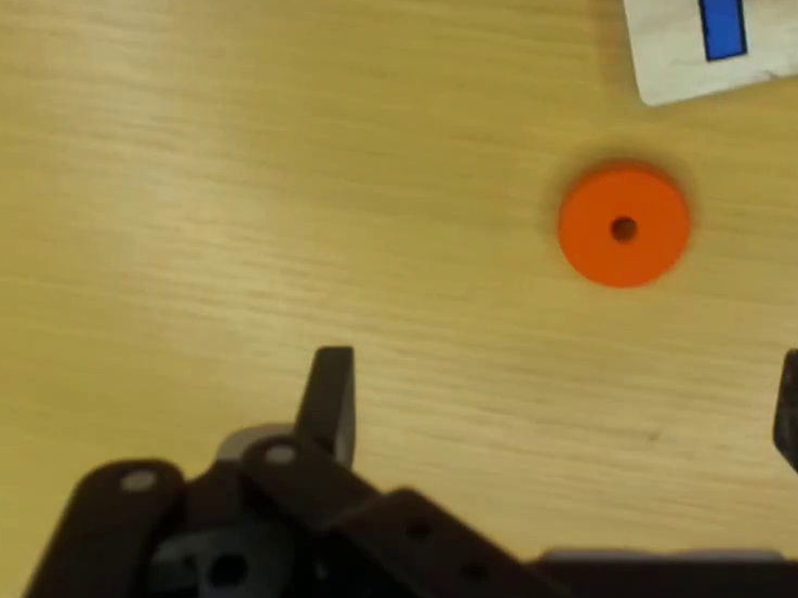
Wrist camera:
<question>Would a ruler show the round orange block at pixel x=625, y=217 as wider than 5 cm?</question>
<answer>No</answer>
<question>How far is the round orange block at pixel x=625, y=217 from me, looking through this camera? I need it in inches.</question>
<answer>Estimated at 9.1 in.</answer>
